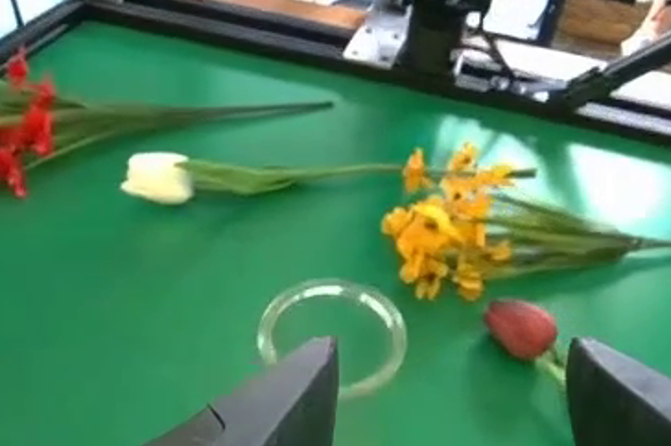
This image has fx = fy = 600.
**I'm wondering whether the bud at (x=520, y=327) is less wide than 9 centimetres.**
Yes.

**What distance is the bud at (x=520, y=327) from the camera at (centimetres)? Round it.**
36 centimetres.

